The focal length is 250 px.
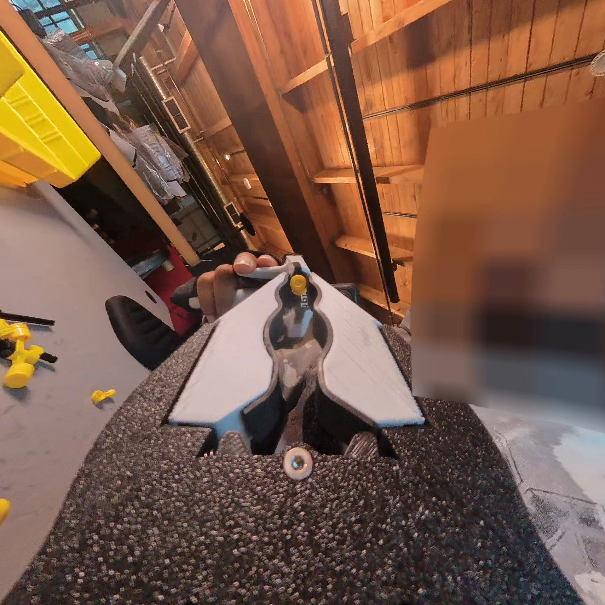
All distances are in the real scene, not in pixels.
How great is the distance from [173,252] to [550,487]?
2.605 ft

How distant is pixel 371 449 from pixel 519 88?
2.898 metres

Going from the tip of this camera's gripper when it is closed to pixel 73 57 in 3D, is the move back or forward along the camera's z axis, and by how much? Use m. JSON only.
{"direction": "forward", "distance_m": 0.347}

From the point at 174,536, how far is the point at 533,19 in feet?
9.404

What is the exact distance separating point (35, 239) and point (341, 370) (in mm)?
366

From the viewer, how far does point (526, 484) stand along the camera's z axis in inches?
7.32

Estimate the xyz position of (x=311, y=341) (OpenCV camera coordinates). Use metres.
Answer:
(0.014, 0.059, 0.384)

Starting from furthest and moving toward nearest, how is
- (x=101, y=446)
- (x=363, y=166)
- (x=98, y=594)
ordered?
1. (x=363, y=166)
2. (x=101, y=446)
3. (x=98, y=594)

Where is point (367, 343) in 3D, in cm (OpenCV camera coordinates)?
(2.2, 1.4, 8.7)

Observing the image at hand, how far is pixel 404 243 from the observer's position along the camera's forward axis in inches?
149.48

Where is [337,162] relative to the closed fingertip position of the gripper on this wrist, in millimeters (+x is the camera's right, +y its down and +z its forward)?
(526, -2116, 3717)

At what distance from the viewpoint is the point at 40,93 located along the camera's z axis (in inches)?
13.63

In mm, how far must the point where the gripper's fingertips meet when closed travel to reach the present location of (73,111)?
598

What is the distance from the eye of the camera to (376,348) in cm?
8.6

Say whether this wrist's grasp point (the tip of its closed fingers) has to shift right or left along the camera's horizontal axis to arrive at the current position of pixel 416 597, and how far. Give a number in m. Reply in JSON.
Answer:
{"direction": "right", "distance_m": 0.017}

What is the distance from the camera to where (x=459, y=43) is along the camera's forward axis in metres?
1.974

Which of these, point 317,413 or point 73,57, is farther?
point 73,57

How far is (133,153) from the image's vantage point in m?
0.569

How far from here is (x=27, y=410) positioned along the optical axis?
134 mm

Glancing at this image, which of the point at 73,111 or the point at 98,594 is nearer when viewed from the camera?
the point at 98,594

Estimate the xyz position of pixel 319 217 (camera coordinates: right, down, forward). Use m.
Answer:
(0.304, -1.483, 4.415)

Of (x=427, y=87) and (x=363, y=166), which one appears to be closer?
(x=427, y=87)

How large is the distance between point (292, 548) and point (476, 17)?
9.880 feet

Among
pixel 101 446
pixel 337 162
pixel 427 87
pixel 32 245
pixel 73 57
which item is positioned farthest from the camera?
pixel 337 162

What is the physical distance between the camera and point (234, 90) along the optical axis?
351.3 cm

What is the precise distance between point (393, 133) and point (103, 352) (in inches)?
137.15

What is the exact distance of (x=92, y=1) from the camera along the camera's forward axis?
152.57 inches
